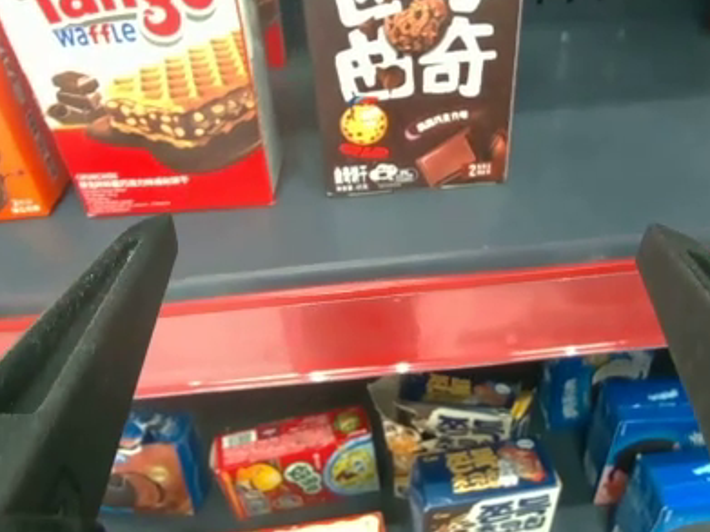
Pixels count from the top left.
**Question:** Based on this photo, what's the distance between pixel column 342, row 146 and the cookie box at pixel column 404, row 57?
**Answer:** 5.0 centimeters

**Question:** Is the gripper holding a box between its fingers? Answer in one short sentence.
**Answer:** No, there is no box held between the gripper's fingers.

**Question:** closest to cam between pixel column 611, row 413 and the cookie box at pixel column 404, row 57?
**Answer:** the cookie box at pixel column 404, row 57

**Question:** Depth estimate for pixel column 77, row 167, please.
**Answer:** 29.1 centimeters

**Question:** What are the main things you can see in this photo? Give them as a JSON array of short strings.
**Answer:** ["two dark gripper fingers", "grey shelf with a red front edge", "red and white waffle box", "dark brown cookie box", "part of an orange box", "red snack box on the lower level", "blue boxes on the lower level"]

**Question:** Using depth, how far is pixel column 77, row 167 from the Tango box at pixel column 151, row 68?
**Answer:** 6.7 centimeters

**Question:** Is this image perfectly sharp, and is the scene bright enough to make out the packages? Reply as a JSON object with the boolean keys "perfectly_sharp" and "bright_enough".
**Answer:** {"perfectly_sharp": false, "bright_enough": true}

